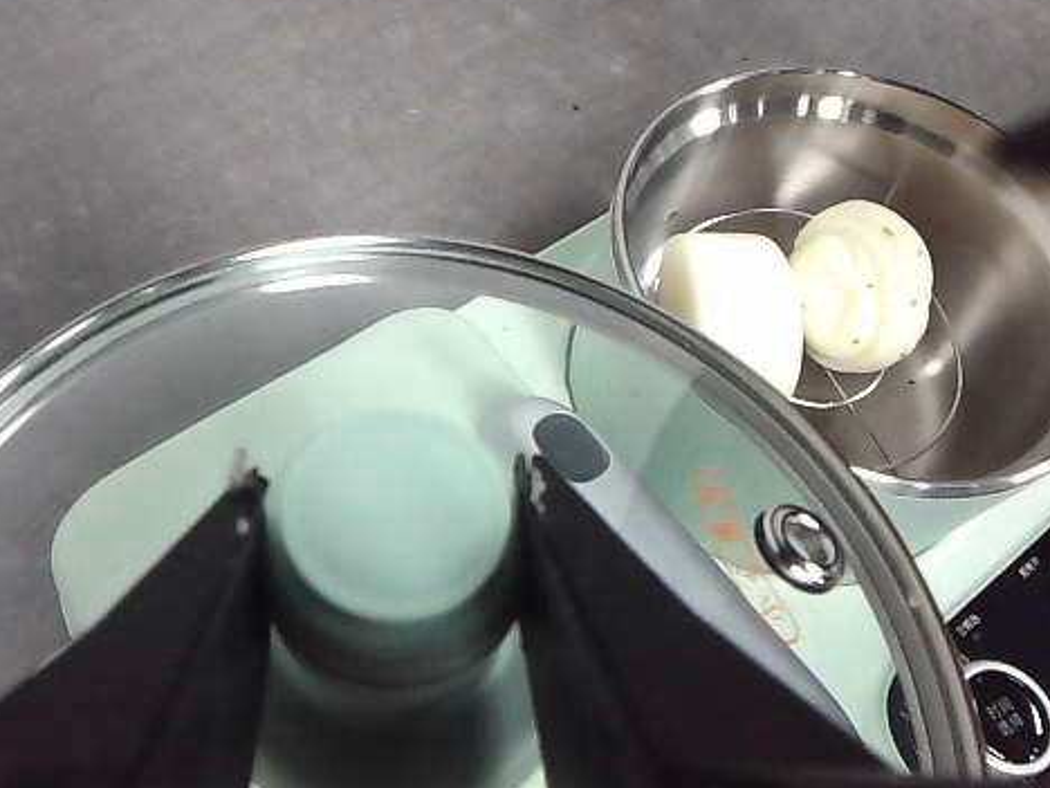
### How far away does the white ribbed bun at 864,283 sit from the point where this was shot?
34.4 cm

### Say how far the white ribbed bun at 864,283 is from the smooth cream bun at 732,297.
4.7 cm

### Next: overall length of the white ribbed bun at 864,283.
6.1 cm

